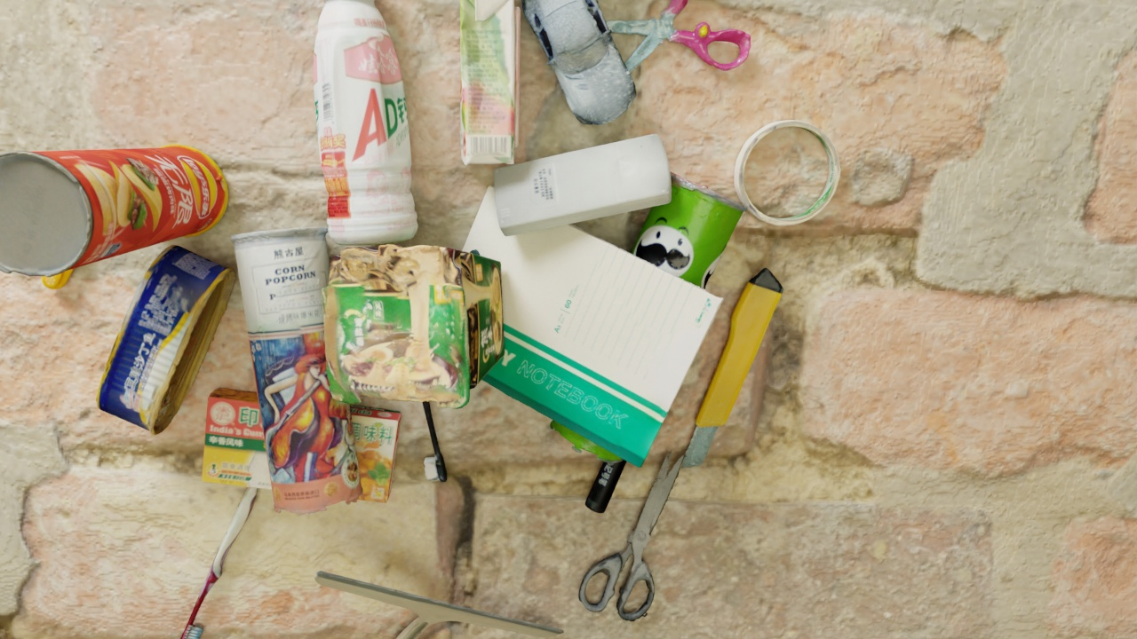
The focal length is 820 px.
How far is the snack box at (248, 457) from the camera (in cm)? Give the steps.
Opposite edges: (205, 434), (394, 459)
Physical span across the view ≈ 16.2 cm
Apparent span = √((394 - 205)² + (459 - 434)²) = 191 px
Depth = focal length · physical span / apparent span = 820 · 16.2 / 191 = 69.5 cm
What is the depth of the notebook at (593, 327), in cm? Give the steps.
Opposite edges: (463, 245), (694, 361)
Physical span across the view ≈ 20.4 cm
Apparent span = √((694 - 463)² + (361 - 245)²) = 258 px
Depth = focal length · physical span / apparent span = 820 · 20.4 / 258 = 64.8 cm
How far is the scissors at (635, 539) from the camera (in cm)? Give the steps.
Opposite edges: (669, 453), (627, 620)
Physical span across the view ≈ 15.8 cm
Apparent span = √((669 - 627)² + (620 - 453)²) = 172 px
Depth = focal length · physical span / apparent span = 820 · 15.8 / 172 = 75.3 cm
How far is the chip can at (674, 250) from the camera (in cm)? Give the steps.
Opposite edges: (707, 189), (578, 448)
Physical span across the view ≈ 23.7 cm
Apparent span = √((707 - 578)² + (448 - 189)²) = 289 px
Depth = focal length · physical span / apparent span = 820 · 23.7 / 289 = 67.2 cm
